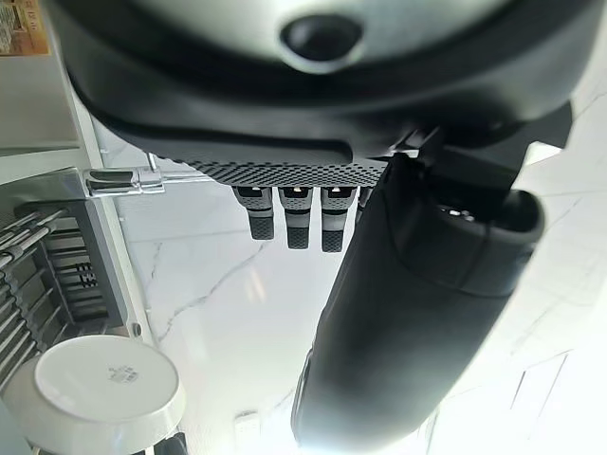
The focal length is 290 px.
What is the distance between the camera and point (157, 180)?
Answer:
16.5 inches
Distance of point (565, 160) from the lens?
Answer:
31.4 inches
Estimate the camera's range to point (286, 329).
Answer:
30.3 inches
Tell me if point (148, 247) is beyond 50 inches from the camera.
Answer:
no
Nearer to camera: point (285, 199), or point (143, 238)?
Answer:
point (285, 199)
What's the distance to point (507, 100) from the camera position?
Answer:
1.8 inches
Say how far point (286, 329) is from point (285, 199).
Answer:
26.4 inches
